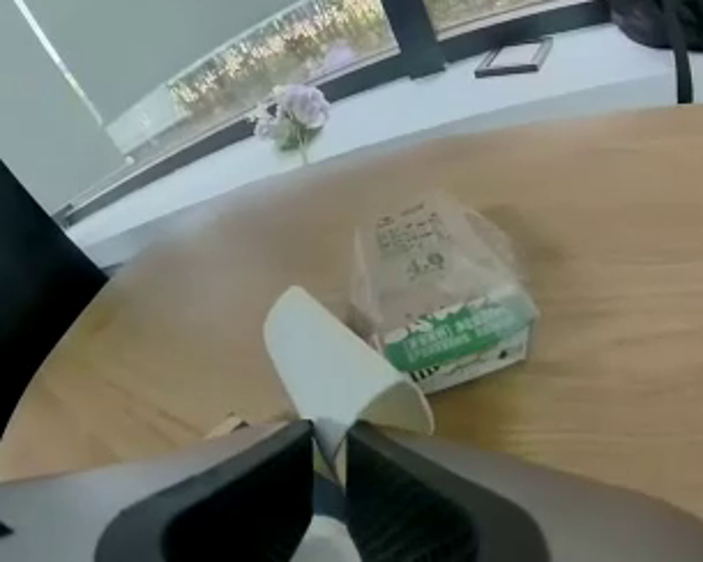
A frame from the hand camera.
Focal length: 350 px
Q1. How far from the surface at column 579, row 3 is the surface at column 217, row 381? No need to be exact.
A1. about 824 mm

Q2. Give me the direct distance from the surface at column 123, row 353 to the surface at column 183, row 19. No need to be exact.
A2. about 679 mm

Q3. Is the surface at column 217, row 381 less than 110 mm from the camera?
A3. no

